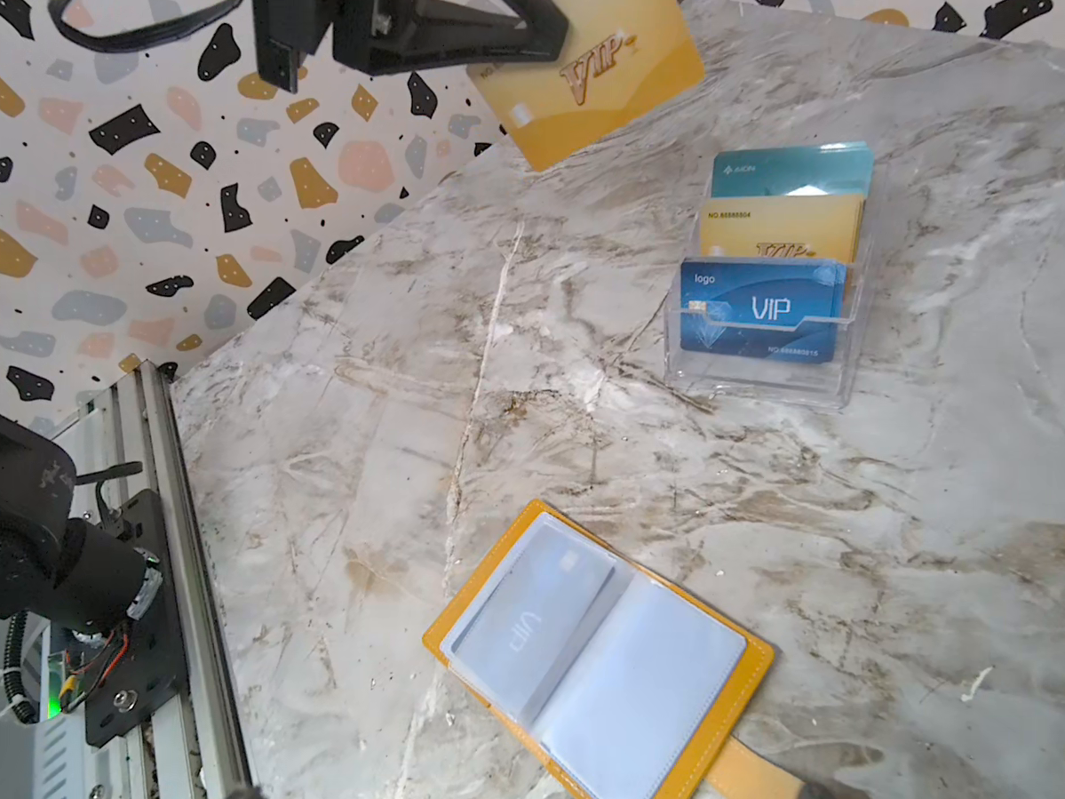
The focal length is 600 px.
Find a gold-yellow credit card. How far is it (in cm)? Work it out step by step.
Location: (626, 66)
Edge pixels: (493, 108), (677, 5)
Apparent size = sqrt((677 - 493)^2 + (108 - 5)^2) = 211 px
Physical size: about 8.1 cm
Distance = focal length * physical size / apparent size = 600 * 8.1 / 211 = 23.0 cm
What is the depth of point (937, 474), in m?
0.29
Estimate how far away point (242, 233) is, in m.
0.64
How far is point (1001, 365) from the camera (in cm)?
31.4
